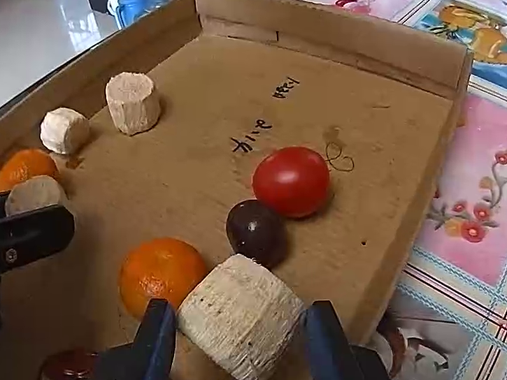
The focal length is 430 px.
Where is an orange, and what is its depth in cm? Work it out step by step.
Location: (163, 267)
Edge pixels: (119, 287), (204, 262)
Size in pixels = √((204 − 119)² + (287 − 262)²) = 89 px
Actual size ≈ 3.2 cm
Distance = focal length × actual size / size in pixels = 430 × 3.2 / 89 = 15.5 cm
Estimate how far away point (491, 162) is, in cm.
20.0
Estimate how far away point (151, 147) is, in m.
0.228
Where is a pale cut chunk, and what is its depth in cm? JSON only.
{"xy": [131, 96], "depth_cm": 22.7}
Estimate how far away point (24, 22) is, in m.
2.374
